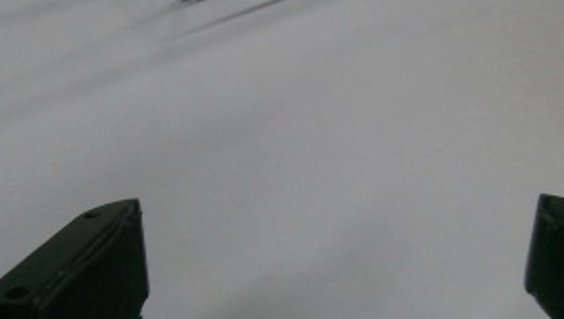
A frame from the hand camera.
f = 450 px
Can you tell me whether point [31, 143] or point [534, 79] is closer to the camera? -> Point [31, 143].
Can you tell me whether point [278, 235] or point [466, 122] is closer to the camera? -> Point [278, 235].
Report the depth value at point [110, 134]. Answer in cm. -> Around 17.7 cm.
Please report the distance between the lens and point [180, 81]. Answer in cm. -> Around 19.9 cm.
Point [31, 143] from point [278, 235], distance? Answer in cm. -> Around 10.1 cm.
Judging from the image, how far is point [180, 81] from point [466, 122]? Answer in cm. -> Around 12.7 cm.
